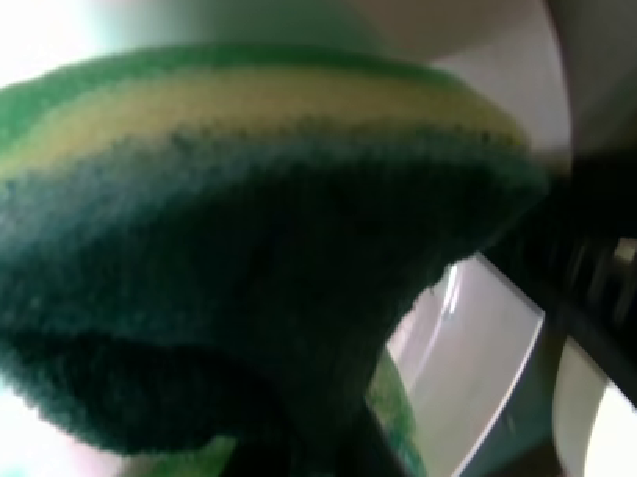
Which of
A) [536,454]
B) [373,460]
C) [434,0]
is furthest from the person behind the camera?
[536,454]

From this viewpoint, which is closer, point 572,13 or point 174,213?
point 174,213

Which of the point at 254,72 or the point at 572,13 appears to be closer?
the point at 254,72

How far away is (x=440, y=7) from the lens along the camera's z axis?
88 mm

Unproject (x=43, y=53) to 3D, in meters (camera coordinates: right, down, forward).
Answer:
(-0.038, -0.025, 0.068)

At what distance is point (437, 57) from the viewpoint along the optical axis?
9.4cm

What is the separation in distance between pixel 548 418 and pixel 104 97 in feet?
0.633

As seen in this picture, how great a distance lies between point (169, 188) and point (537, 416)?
17.3 centimetres

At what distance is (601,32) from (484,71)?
3.2 centimetres

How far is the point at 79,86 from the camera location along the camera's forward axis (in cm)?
7.4

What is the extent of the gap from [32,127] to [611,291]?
0.319 feet

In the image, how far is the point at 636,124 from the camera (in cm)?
13.2

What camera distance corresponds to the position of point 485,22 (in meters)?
0.094

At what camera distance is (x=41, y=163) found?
0.243 ft

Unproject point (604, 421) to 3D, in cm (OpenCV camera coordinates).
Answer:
(8.1, 5.2, 14.5)

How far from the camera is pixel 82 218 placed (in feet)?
0.249

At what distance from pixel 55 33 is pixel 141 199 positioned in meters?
0.025

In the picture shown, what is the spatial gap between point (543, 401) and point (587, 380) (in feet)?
0.147

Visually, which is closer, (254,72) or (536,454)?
(254,72)

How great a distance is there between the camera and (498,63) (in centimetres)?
10.0

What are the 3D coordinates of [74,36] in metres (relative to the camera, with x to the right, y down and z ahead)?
(-0.034, -0.028, 0.069)

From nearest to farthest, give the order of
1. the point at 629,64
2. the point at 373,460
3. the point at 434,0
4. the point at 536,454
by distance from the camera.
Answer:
the point at 373,460, the point at 434,0, the point at 629,64, the point at 536,454

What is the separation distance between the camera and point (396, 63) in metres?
0.091
